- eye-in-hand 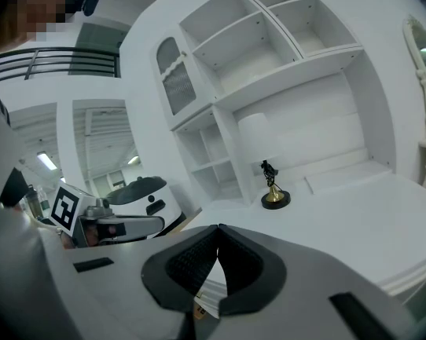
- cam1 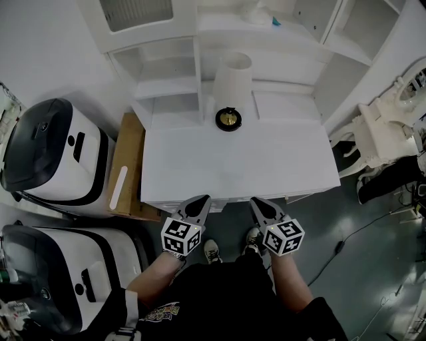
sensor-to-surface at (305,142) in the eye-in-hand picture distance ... 20.8 inches
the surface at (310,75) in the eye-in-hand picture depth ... 13.6 inches
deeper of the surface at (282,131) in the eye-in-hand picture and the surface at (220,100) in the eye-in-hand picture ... the surface at (282,131) in the eye-in-hand picture
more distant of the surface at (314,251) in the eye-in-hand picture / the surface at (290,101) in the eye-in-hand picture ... the surface at (290,101) in the eye-in-hand picture
